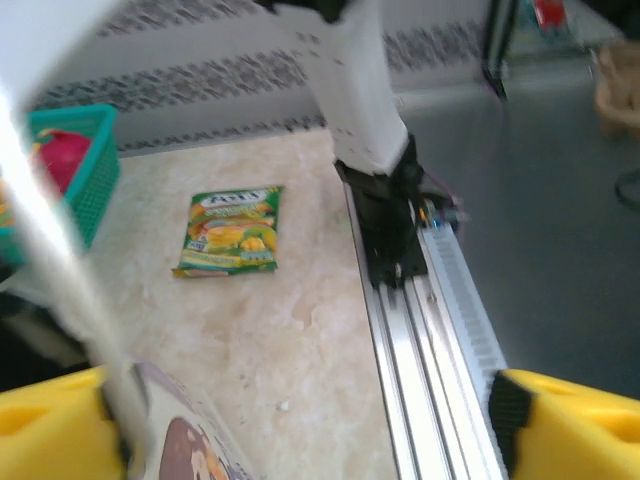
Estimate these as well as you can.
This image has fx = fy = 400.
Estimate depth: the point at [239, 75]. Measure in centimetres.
Roughly 68.3 cm

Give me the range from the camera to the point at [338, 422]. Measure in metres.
Roughly 0.384 m

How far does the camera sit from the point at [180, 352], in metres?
Roughly 0.450 m

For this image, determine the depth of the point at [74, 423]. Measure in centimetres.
Roughly 7.1 cm

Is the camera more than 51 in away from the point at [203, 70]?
No

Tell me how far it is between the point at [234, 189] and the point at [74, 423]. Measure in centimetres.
Roughly 55.7 cm

